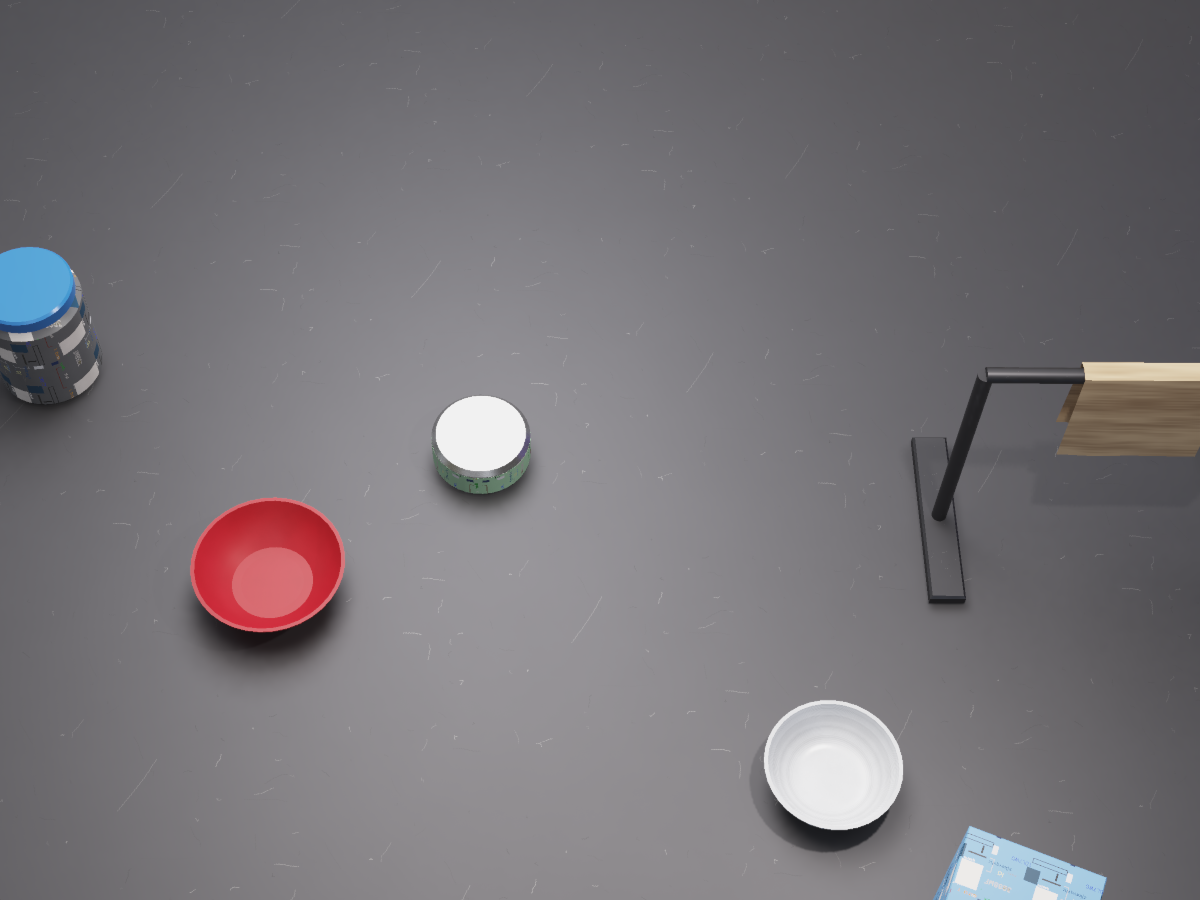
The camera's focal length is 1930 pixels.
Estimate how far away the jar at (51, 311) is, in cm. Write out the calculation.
Physical size ≈ 13.7 cm
Opposite edges: (51, 251), (51, 403)
Apparent size = 403 − 251 = 152 px
Distance = focal length × physical size / apparent size = 1930 × 13.7 / 152 = 174.0 cm
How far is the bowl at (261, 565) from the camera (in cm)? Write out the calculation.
Physical size ≈ 12.5 cm
Opposite edges: (191, 565), (344, 565)
Apparent size = 344 − 191 = 153 px
Distance = focal length × physical size / apparent size = 1930 × 12.5 / 153 = 157.7 cm
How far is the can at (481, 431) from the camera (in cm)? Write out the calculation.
Physical size ≈ 8.8 cm
Opposite edges: (481, 395), (481, 493)
Apparent size = 493 − 395 = 98 px
Distance = focal length × physical size / apparent size = 1930 × 8.8 / 98 = 173.3 cm
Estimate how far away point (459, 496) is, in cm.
166.2
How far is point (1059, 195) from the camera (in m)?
1.860
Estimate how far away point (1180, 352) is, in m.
1.763
